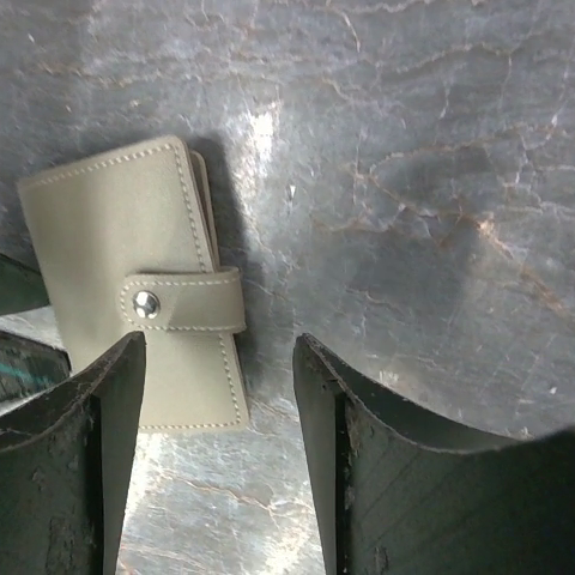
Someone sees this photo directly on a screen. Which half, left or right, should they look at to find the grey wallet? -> Left
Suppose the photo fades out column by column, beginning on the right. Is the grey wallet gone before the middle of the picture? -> No
